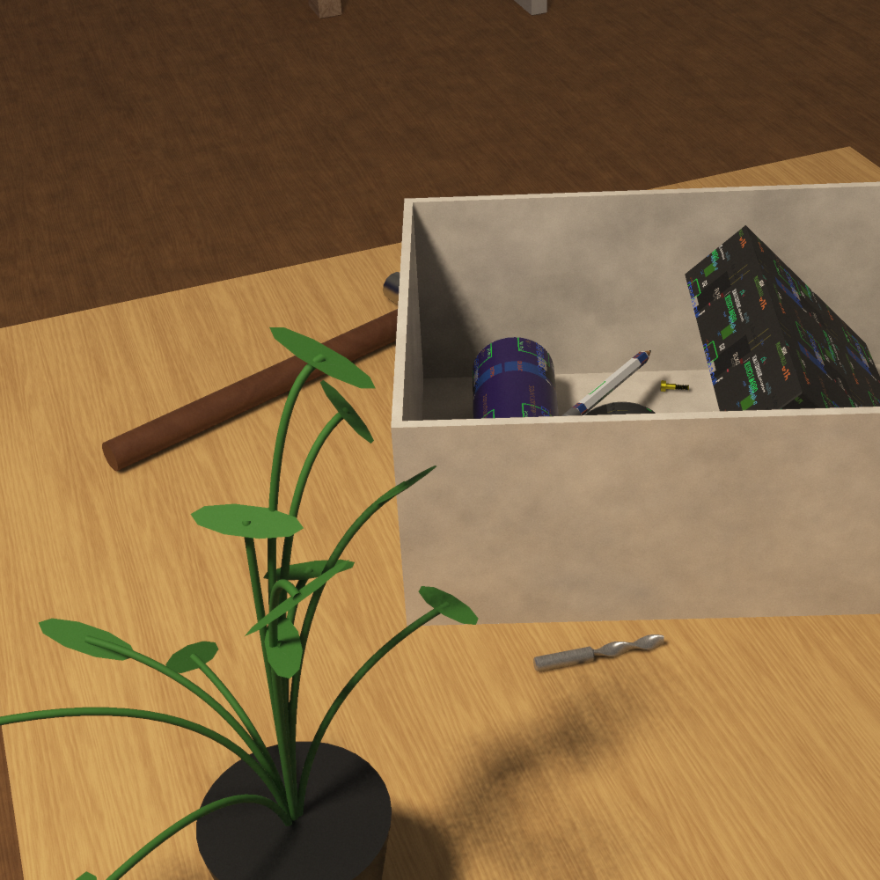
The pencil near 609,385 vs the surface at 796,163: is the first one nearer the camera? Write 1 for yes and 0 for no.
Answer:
1
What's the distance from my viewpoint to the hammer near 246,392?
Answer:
116.5 centimeters
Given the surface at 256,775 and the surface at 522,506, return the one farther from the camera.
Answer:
The surface at 522,506
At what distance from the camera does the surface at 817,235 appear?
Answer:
111.6 centimeters
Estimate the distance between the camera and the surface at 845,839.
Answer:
81.7 centimeters
